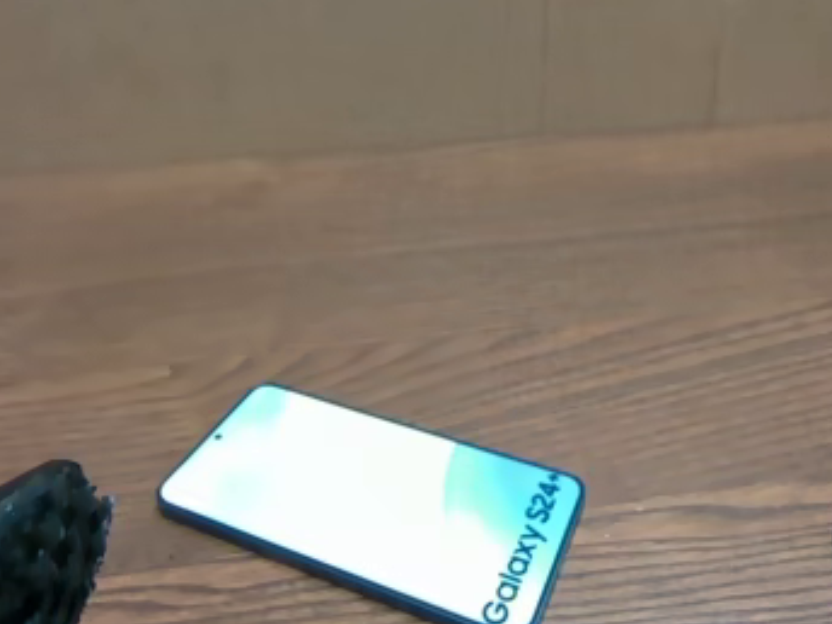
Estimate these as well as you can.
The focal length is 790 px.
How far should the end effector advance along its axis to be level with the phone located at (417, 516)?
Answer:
0.146 metres from the fingertips.
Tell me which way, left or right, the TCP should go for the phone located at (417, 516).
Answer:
It's left for the phone located at (417, 516).
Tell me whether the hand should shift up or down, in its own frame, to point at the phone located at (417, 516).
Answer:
Shift down.
